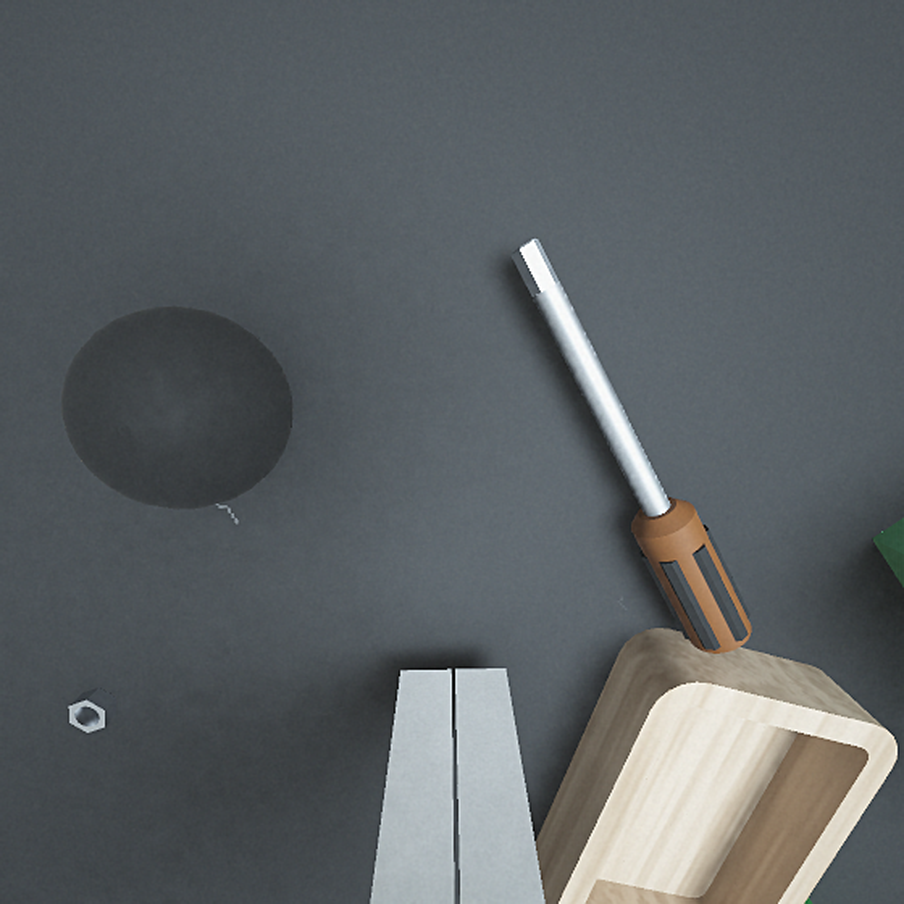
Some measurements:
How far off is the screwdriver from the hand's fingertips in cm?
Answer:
7.2 cm
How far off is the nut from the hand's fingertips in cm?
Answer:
10.4 cm
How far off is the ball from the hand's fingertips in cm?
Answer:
10.0 cm
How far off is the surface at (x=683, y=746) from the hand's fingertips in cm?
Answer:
7.2 cm
